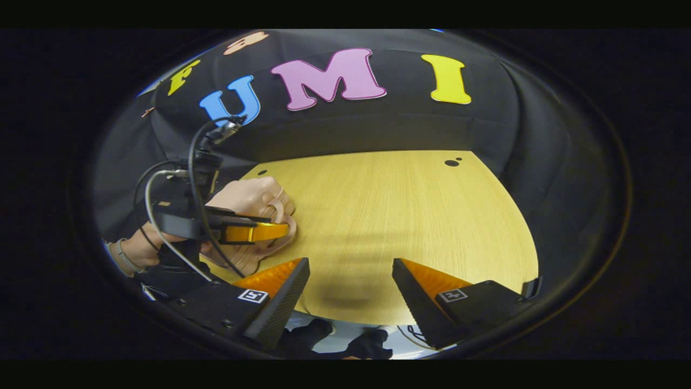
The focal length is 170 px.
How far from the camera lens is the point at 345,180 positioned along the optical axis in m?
0.542

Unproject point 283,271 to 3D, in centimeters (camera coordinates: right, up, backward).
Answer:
(-5.1, -6.0, -11.7)

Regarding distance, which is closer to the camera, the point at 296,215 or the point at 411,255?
the point at 411,255

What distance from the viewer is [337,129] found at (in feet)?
1.991

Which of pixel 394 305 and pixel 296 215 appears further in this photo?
pixel 296 215

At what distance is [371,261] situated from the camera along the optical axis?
0.305m

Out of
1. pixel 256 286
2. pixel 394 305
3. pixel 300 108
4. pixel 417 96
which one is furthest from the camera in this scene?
pixel 300 108

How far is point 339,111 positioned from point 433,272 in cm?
64.1

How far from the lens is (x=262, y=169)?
784mm

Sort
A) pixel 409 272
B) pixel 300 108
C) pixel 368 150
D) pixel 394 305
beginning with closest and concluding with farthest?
pixel 409 272, pixel 394 305, pixel 300 108, pixel 368 150

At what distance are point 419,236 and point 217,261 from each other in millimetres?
430

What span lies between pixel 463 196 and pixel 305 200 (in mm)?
492

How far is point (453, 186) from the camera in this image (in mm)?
422

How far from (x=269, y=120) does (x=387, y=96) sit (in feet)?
1.661

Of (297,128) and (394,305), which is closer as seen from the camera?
(394,305)

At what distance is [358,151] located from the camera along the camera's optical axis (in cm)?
70.5

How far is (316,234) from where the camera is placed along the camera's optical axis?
0.387 metres

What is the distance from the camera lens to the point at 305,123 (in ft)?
1.910

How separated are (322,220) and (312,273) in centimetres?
16.5

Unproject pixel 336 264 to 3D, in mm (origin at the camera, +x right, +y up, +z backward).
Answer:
(-19, -132, -316)

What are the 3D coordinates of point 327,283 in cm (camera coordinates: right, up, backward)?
(-3.5, -16.7, -28.5)

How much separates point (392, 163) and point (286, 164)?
50.9cm

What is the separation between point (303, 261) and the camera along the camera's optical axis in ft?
0.458
